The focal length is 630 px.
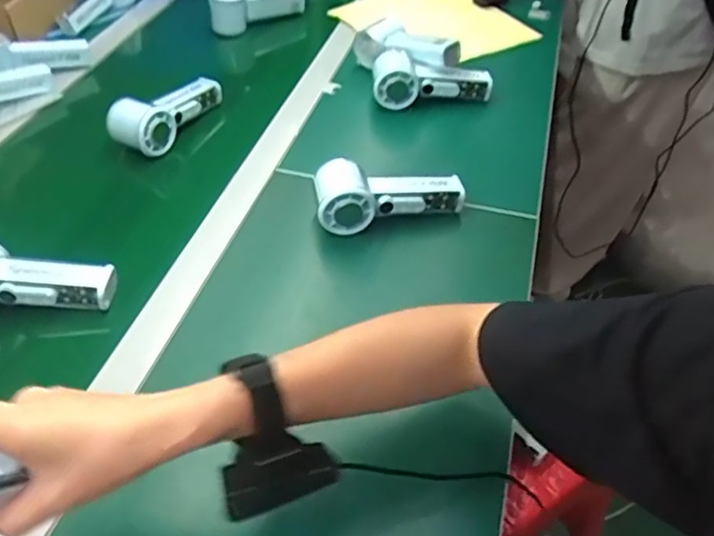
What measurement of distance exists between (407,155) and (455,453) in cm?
63.9

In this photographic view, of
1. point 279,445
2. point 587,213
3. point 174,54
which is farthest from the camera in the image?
point 587,213

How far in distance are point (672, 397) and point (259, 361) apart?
22.2cm

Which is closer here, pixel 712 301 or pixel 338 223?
pixel 712 301

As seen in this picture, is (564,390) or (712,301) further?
(564,390)

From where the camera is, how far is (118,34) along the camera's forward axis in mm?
1089

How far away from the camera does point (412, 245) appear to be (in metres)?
0.67

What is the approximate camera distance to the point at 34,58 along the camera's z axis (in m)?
0.88

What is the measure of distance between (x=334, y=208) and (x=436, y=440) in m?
0.25

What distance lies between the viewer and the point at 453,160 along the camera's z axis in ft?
3.54

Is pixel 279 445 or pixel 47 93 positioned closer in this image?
pixel 279 445

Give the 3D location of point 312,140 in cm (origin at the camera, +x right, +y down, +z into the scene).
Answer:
(-7.2, -20.9, 102.9)

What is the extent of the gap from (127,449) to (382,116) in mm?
689

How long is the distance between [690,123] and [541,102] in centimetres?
38.6

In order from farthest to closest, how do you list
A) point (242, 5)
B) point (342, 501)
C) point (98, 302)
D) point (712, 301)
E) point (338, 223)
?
1. point (242, 5)
2. point (338, 223)
3. point (98, 302)
4. point (342, 501)
5. point (712, 301)

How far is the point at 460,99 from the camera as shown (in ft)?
2.86

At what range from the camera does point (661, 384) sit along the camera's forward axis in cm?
28.6

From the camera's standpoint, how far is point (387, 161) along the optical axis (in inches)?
42.25

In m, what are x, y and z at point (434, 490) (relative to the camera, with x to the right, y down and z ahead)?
(0.053, 0.152, 0.430)

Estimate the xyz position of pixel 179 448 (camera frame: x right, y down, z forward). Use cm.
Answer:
(-10.0, 10.1, 35.3)

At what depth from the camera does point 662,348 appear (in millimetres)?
290

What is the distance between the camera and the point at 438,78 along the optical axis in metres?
0.82

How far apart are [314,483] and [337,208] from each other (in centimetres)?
30.3
